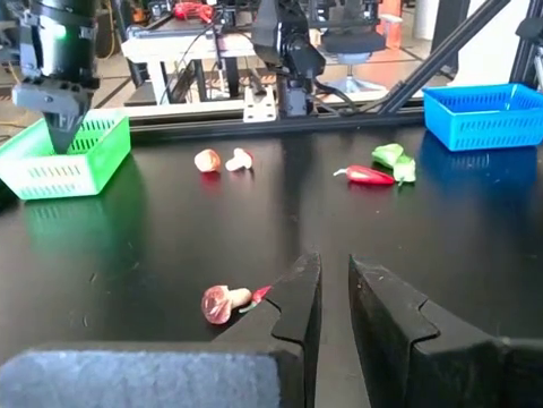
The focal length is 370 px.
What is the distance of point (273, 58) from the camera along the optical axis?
514mm

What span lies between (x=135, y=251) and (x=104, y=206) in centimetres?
10.0

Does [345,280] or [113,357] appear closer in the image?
[113,357]

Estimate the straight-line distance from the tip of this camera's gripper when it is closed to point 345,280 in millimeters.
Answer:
191

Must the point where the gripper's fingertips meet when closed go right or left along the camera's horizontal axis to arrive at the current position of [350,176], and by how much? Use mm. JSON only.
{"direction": "right", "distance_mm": 72}

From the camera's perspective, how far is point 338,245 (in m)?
0.33

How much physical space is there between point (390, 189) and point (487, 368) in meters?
0.38

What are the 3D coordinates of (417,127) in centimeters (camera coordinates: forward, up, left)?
(53.6, 11.5, -22.2)

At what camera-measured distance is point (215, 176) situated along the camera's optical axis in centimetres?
45.9

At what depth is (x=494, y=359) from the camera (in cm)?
3.8

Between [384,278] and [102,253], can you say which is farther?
[102,253]

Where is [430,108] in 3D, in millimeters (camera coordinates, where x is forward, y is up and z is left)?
(493, 134, -222)

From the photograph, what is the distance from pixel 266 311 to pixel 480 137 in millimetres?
475

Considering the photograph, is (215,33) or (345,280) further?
(215,33)

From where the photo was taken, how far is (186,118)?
60.5 centimetres

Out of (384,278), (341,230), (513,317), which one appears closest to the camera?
(384,278)

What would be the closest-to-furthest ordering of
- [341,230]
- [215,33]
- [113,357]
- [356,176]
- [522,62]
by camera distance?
[113,357] < [341,230] < [356,176] < [522,62] < [215,33]

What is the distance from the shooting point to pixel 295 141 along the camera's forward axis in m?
0.53

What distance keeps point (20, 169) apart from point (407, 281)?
0.41m

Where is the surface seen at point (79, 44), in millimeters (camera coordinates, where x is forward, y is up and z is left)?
(389, 161, 194)

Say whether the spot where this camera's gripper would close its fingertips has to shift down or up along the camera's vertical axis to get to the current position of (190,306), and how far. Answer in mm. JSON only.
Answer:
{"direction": "down", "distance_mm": 58}

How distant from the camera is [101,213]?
0.41 metres

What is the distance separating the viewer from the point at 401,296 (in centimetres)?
7.3

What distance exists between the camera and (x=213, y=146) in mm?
532

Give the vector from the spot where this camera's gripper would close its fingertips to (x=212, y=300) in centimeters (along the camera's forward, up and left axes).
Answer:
(15.8, -4.9, 6.2)

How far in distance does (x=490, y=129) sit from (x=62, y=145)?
0.52 metres

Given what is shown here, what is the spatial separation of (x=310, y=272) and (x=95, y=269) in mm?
296
